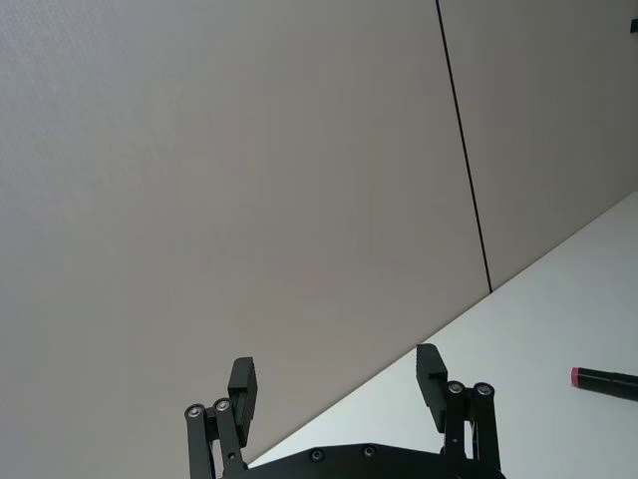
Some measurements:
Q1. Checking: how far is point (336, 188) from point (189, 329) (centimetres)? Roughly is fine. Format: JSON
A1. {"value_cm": 18}

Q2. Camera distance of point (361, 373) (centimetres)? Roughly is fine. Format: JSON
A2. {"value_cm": 40}

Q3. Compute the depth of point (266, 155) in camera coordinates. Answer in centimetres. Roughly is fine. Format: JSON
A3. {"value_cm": 33}

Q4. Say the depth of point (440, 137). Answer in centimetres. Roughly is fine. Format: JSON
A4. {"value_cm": 43}

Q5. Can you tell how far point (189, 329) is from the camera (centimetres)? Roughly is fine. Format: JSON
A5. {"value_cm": 31}

